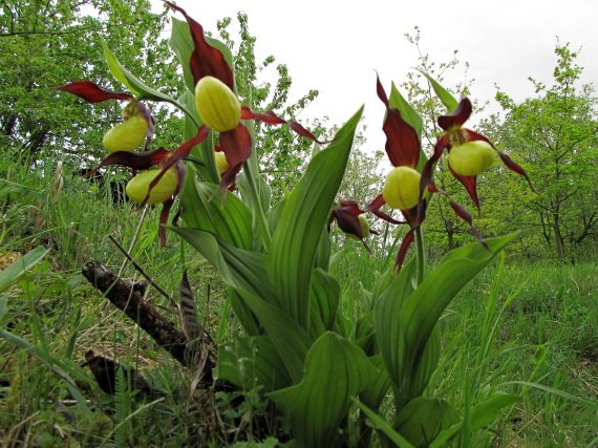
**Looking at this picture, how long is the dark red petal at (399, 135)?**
about 0.046 metres

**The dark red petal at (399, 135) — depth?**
about 0.274 metres

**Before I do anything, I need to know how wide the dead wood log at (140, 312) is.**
about 0.013 metres

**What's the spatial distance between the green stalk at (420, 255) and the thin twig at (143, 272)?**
about 0.157 metres

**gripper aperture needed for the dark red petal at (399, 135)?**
about 0.015 metres

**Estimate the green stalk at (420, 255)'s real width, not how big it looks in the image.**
about 0.004 metres

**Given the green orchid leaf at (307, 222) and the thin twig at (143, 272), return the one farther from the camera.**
the thin twig

